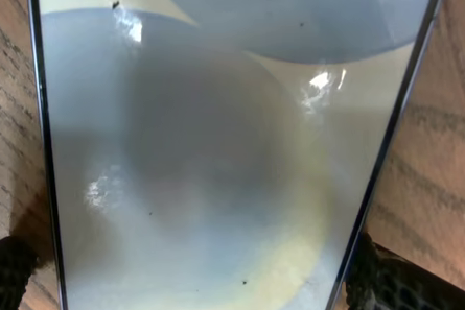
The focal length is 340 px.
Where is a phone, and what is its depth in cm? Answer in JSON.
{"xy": [227, 56], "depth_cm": 7.4}
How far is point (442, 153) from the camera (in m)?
0.085
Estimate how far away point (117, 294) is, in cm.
9.9
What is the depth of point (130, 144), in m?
0.082
